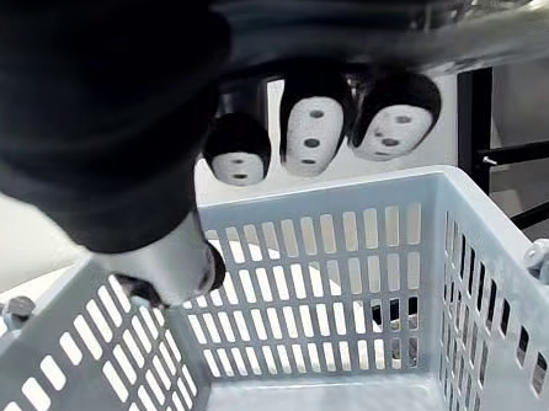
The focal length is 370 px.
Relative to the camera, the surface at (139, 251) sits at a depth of 8 centimeters.
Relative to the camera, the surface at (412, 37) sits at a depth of 7 centimeters.
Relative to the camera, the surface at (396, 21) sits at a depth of 7 centimeters.
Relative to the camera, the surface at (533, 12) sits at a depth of 7 centimeters.
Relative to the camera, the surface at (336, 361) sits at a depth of 33 centimeters.
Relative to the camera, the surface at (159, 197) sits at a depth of 7 centimeters.
